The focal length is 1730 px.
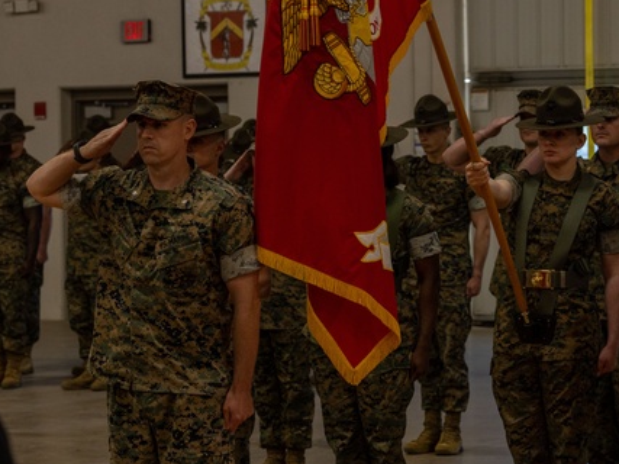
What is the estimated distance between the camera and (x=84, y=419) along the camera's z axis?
12326 millimetres

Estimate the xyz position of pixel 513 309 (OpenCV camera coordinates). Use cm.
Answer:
(80, 30, 673)

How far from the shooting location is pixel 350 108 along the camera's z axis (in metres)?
6.19

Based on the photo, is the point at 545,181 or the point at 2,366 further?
the point at 2,366

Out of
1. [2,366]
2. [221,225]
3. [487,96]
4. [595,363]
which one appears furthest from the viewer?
[487,96]

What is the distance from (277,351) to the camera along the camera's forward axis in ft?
30.5

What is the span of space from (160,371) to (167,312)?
0.20 meters

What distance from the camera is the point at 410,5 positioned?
21.3 ft

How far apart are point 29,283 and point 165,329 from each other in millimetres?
9100

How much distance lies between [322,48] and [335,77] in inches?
4.7

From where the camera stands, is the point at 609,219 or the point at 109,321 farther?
the point at 609,219

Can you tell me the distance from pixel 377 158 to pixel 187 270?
945 millimetres

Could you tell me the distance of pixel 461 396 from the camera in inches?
424

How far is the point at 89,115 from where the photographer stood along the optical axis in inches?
810

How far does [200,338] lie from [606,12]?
1336cm

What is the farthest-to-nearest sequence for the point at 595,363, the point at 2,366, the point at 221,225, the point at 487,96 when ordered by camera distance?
1. the point at 487,96
2. the point at 2,366
3. the point at 595,363
4. the point at 221,225

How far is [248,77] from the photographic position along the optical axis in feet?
63.7

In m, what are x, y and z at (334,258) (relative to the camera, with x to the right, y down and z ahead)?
(0.09, 0.10, 6.16)

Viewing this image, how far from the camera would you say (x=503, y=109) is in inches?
736

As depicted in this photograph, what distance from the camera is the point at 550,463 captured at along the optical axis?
6709 millimetres

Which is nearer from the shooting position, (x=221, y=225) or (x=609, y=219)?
(x=221, y=225)

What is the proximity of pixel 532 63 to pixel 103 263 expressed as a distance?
520 inches

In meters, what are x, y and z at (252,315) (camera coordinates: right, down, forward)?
(-0.18, 0.27, 5.62)
